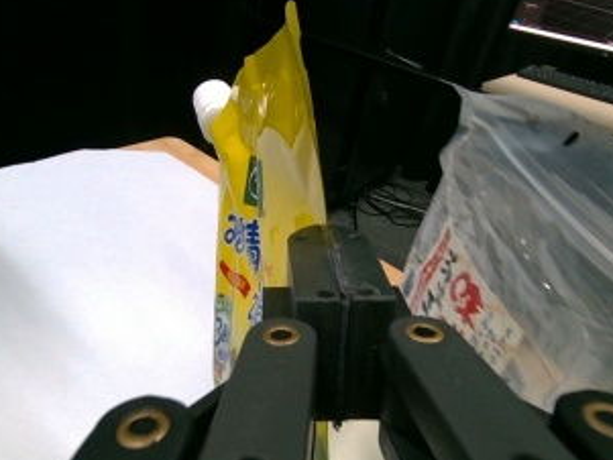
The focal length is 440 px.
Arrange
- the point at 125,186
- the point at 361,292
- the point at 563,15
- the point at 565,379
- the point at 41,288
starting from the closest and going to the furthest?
the point at 361,292
the point at 565,379
the point at 41,288
the point at 125,186
the point at 563,15

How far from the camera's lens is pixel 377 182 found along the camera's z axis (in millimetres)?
2250

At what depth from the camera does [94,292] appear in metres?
0.439

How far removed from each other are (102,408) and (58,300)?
0.444 ft

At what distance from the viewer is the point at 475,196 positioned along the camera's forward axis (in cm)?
23.5

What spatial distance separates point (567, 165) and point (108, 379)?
35.9 cm

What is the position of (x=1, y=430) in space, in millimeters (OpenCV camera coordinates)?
(-224, 147, 313)

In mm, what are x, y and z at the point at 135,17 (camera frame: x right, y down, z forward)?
(-504, -627, 1275)

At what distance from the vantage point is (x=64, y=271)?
45.4 cm

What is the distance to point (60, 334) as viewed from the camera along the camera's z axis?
15.33 inches

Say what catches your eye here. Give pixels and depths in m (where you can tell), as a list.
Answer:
- pouch [263, 200]
- zip bag [571, 261]: 0.168 m

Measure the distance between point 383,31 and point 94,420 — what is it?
1.553 metres

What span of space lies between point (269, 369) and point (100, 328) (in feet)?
1.297

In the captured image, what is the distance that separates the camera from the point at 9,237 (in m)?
0.481

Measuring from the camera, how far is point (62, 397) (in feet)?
1.121

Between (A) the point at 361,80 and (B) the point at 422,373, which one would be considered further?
(A) the point at 361,80

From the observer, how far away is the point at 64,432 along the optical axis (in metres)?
0.321

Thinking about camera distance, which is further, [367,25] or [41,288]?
[367,25]
